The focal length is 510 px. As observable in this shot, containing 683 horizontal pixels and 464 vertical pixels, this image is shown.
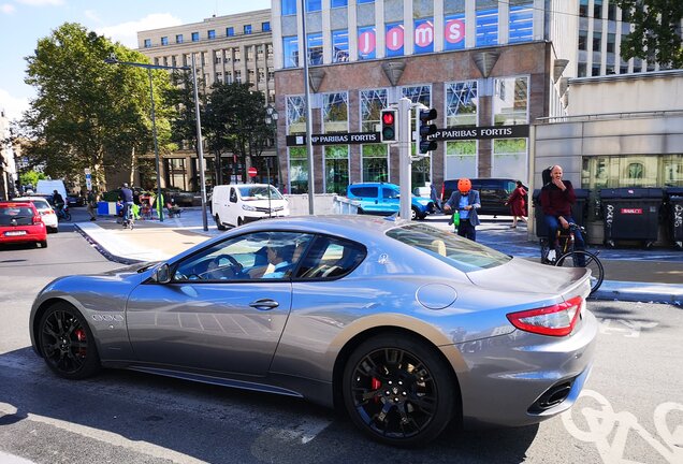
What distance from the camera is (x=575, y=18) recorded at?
146ft

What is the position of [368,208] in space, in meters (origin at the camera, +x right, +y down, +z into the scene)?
(1.24, -1.05, 23.12)

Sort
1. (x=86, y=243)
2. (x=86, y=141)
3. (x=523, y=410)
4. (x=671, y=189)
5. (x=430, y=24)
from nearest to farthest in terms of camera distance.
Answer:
(x=523, y=410) → (x=671, y=189) → (x=86, y=243) → (x=430, y=24) → (x=86, y=141)

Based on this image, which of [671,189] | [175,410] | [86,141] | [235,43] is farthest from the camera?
[235,43]

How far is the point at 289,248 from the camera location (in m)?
3.73

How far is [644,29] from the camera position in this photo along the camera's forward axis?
21984 millimetres

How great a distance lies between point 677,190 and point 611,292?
5.61 metres

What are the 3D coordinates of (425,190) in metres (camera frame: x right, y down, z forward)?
(4.14, -2.03, 24.98)

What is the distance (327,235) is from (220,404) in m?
1.53

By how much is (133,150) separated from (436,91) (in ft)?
100

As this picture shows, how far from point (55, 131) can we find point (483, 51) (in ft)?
115

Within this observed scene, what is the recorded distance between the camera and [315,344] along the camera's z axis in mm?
3312

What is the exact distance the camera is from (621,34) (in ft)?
188

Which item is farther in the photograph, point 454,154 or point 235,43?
point 235,43

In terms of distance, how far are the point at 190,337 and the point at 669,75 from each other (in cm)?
2022

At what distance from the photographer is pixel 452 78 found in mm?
31844

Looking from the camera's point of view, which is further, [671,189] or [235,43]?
[235,43]

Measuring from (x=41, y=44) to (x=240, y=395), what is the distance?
51174 mm

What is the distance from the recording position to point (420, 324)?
3.03 metres

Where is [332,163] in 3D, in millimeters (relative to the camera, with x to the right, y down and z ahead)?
(-651, -4865, 36312)

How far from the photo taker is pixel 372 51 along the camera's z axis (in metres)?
34.1

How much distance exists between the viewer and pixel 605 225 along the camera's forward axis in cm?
1196

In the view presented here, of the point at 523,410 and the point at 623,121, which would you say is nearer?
the point at 523,410
